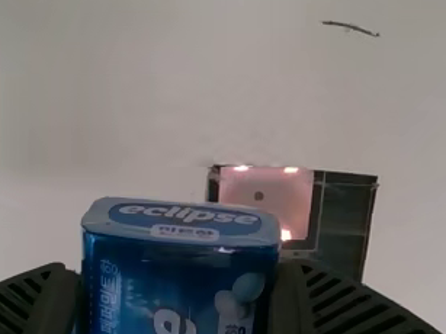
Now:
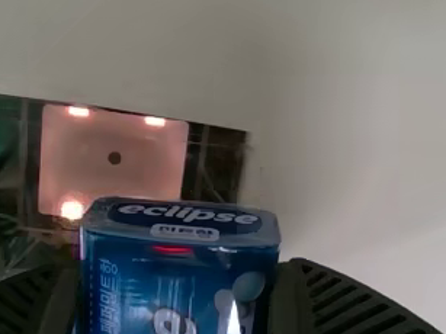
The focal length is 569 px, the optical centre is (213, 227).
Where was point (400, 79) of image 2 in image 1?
out of view
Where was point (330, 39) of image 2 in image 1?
[421, 121]
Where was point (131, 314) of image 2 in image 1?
moved
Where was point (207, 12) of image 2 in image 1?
[352, 112]
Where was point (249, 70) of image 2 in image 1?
[376, 142]
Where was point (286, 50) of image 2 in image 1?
[397, 129]
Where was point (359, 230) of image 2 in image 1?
[444, 229]
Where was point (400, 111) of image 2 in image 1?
out of view
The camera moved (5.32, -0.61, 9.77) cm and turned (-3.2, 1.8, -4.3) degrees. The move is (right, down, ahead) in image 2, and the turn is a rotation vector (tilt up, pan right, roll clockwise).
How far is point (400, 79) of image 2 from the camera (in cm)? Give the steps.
Same point in image 1: out of view, so can't triangulate
Depth ≈ 13.4 cm
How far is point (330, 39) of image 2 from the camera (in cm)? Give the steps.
Same point in image 1: (421, 121)
Lens distortion: small
Without the rotation = (421, 121) rotated by (3.2, -1.8, 4.3) degrees = (412, 104)
Disparity in x = 412 − 330 = 82 px
Pixels from centre = 412 − 213 = 199 px
Depth = (focal length × move right − pixels from centre × move ahead) / disparity = (569 × 5.32 − 199 × 9.77) / 82 = (3027.08 − 1944.23) / 82 = 1082.85 / 82 = 13.2 cm
